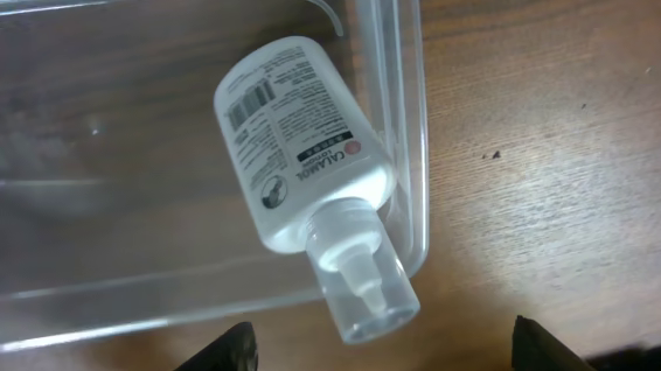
In this image, is the white bottle narrower than 1 inch?
=> Nope.
In this picture, how far from the camera is the container @ 133,252? Roughly is fine.
=> Approximately 10 inches.
For this image, determine the depth of the white bottle. Roughly is fine.
=> Approximately 6 inches.
